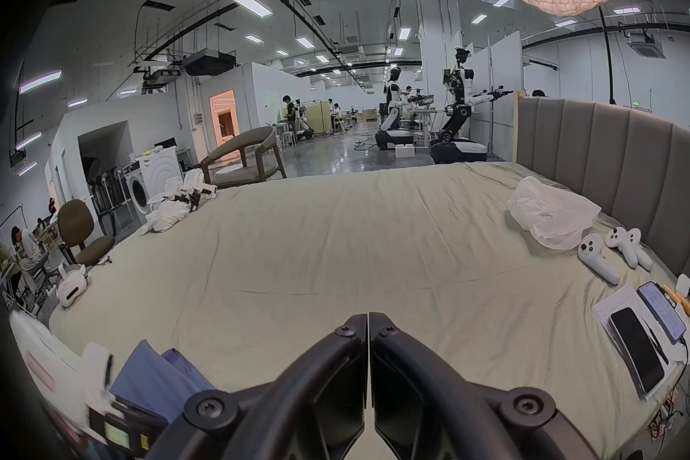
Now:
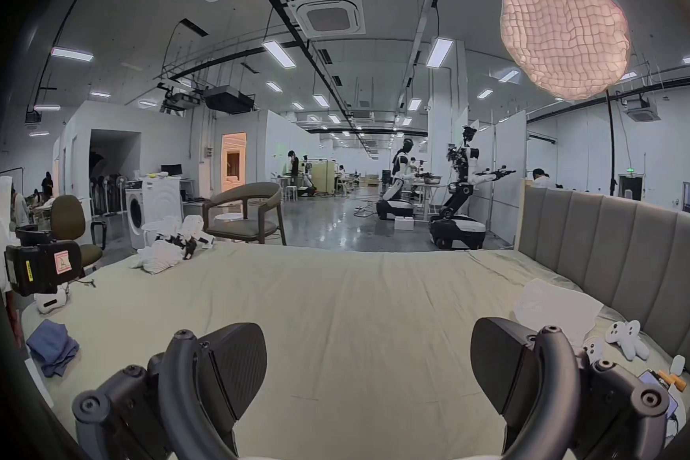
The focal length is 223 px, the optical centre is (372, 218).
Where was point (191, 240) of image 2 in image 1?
[195, 193]
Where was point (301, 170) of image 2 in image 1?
[296, 115]
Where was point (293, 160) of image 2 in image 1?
[288, 106]
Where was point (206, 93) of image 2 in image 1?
[184, 62]
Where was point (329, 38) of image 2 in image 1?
out of view
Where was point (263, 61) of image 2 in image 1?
[238, 16]
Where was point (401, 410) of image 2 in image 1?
[394, 297]
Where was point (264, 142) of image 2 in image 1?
[254, 95]
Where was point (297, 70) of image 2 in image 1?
[275, 17]
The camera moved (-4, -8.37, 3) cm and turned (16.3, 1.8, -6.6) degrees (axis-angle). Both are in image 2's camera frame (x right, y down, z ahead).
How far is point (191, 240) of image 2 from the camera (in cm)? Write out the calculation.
In image 1: (195, 193)
Lens distortion: too large to triangulate
Depth ≈ 82.4 cm
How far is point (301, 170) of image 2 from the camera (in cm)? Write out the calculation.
In image 1: (296, 115)
Lens distortion: too large to triangulate
Depth ≈ 729.1 cm
